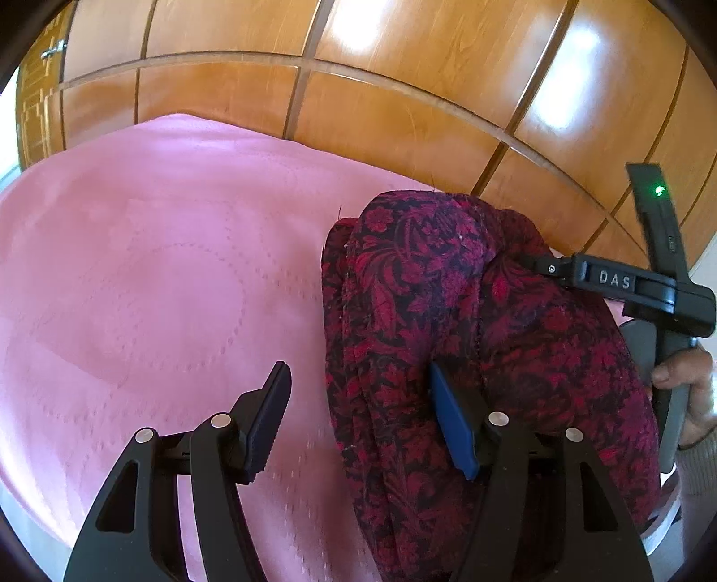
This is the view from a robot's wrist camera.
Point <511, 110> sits 35.8 cm from the camera.
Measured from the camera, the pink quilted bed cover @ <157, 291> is 15.2 cm away.
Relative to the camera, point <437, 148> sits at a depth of 44.2 cm.
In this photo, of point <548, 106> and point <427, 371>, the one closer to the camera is point <427, 371>.
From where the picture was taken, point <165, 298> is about 15.1 cm away.
